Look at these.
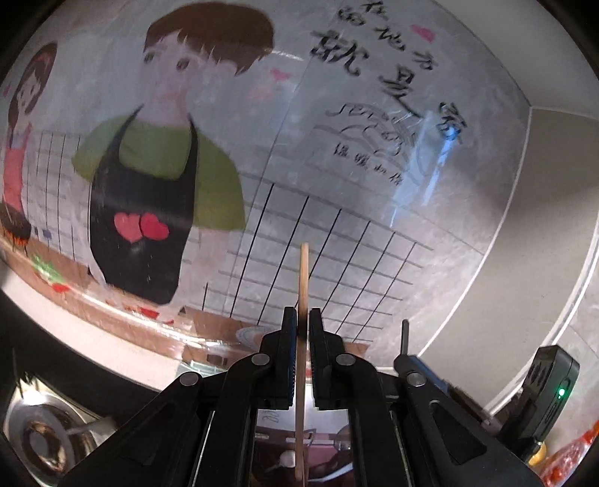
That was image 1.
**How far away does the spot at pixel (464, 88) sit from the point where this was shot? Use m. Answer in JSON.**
{"value_m": 0.200}

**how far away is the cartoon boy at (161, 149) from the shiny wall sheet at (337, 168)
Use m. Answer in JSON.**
{"value_m": 0.199}

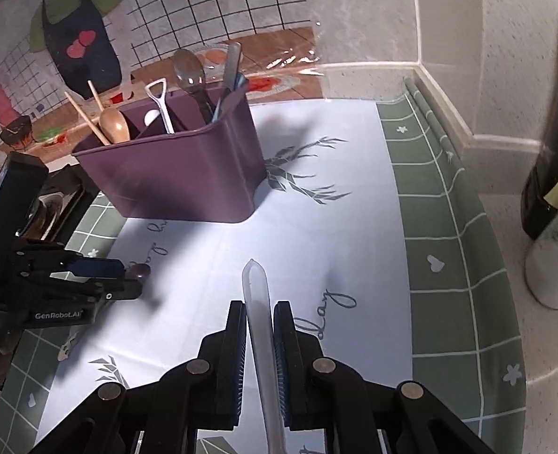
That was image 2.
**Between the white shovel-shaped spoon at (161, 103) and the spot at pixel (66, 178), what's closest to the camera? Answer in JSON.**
{"value": "white shovel-shaped spoon at (161, 103)"}

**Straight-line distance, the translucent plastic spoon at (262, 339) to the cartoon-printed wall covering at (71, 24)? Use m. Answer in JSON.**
{"value_m": 0.578}

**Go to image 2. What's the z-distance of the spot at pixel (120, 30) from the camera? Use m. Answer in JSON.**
{"value_m": 0.340}

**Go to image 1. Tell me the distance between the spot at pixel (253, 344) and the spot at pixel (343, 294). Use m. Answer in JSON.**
{"value_m": 0.158}

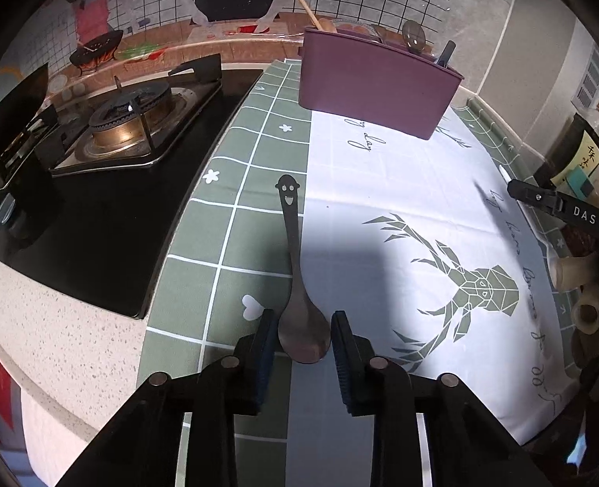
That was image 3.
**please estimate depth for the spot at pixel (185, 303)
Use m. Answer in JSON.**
{"value_m": 0.125}

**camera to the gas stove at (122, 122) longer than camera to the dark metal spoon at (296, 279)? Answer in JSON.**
{"value": true}

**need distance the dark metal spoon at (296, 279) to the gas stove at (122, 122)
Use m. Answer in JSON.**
{"value_m": 0.250}

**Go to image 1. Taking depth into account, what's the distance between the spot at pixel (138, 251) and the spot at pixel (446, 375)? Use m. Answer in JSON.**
{"value_m": 0.551}

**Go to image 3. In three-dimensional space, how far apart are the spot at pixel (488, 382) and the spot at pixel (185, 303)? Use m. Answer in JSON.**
{"value_m": 0.212}

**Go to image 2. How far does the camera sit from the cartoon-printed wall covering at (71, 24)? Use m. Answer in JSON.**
{"value_m": 0.317}

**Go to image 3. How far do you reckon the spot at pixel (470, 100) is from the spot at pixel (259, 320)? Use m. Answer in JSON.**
{"value_m": 0.599}

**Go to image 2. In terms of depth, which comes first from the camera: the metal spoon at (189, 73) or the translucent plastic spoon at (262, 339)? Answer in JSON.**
{"value": "translucent plastic spoon"}

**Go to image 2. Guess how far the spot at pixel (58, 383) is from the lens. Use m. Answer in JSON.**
{"value_m": 0.184}

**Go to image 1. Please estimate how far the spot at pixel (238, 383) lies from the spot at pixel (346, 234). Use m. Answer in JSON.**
{"value_m": 0.235}

